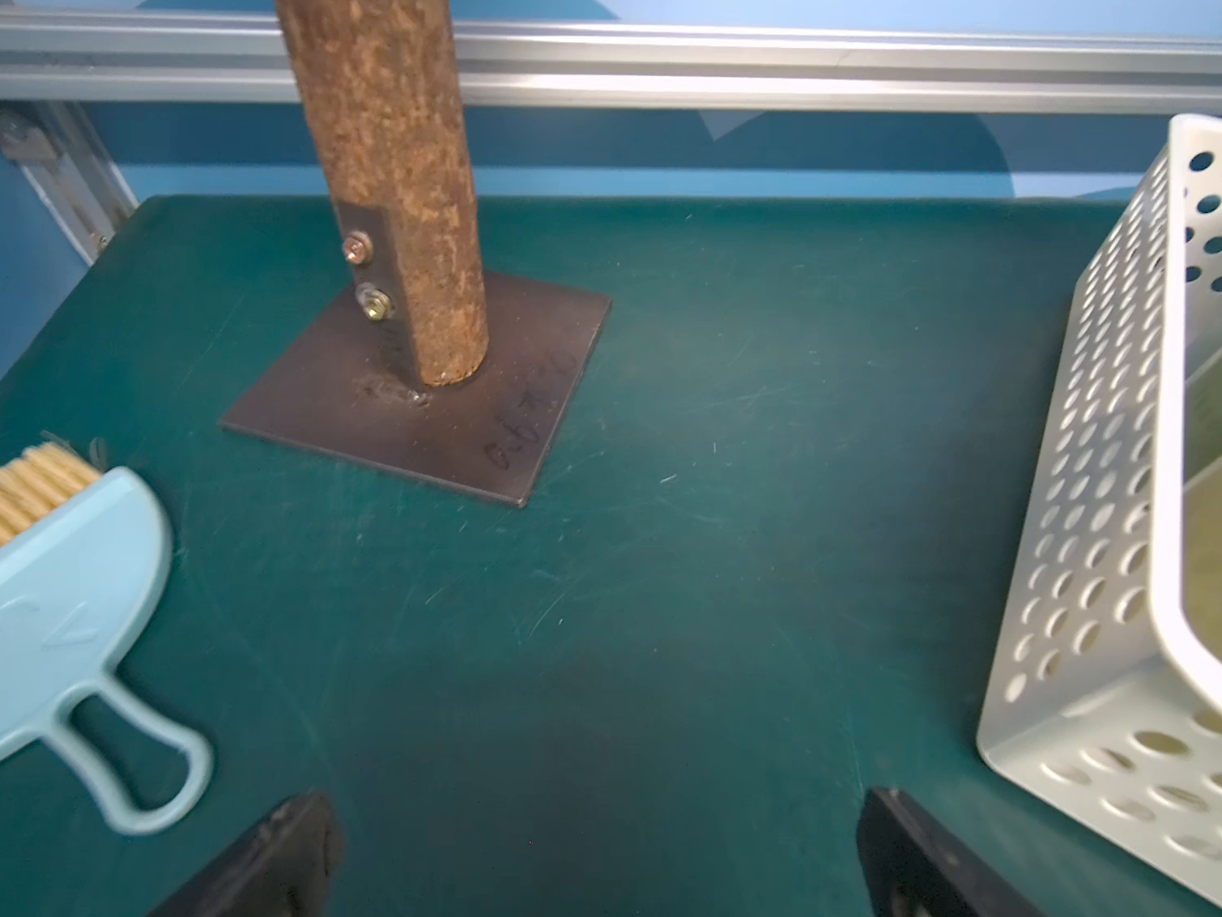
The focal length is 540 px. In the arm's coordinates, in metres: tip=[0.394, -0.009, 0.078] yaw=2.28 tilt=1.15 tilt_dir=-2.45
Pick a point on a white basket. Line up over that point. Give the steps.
White basket: pixel (1109, 701)
Where the gripper would land: (593, 860)
Gap right in the image ≈ 0.117 m
Gap up in the image ≈ 0.021 m
Image right, in the arm's axes = (cos(yaw), sin(yaw)) = (cos(2.28), sin(2.28)) = (-0.651, 0.759)
Image up, in the arm's axes = (-sin(yaw), cos(yaw)) = (-0.759, -0.651)
Move = gap right × image right + gap up × image up = 0.117 × (-0.651, 0.759) + 0.021 × (-0.759, -0.651) = (-0.092, 0.075) m
New position = tip + move = (0.394, -0.009) + (-0.092, 0.075) = (0.302, 0.066) m
Length of the move = √((-0.092)² + 0.075²) = 0.119 m
Lined up before moving (within 0.02 m)? 0.119 ≥ 0.02, so no
